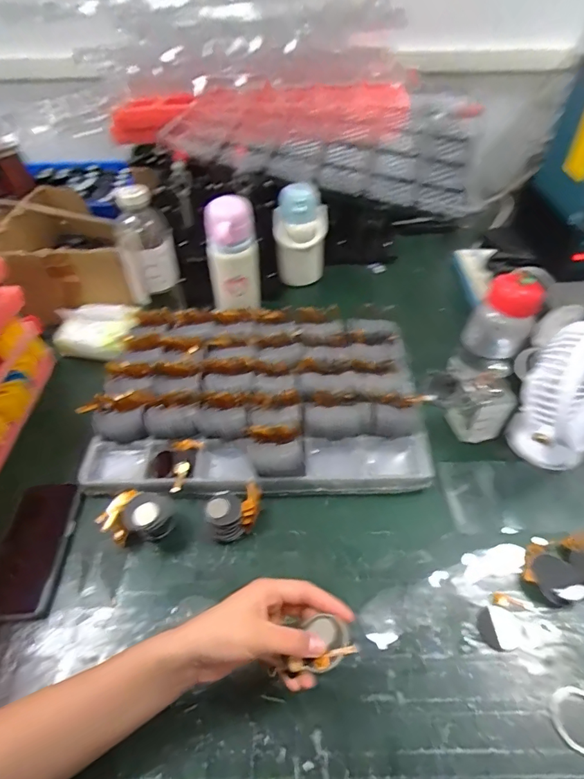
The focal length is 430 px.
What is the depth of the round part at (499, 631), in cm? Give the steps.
Edges: (499, 606), (499, 651)
Physical span ≈ 4.7 cm
Span in pixels = 651 − 606 = 45 px
Depth = focal length × physical span ÷ span in pixels = 430 × 4.7 ÷ 45 = 44.9 cm
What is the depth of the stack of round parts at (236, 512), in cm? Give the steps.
Edges: (205, 517), (261, 496)
Physical span ≈ 7.3 cm
Span in pixels = √((261 − 205)² + (517 − 496)²) = 60 px
Depth = focal length × physical span ÷ span in pixels = 430 × 7.3 ÷ 60 = 52.3 cm
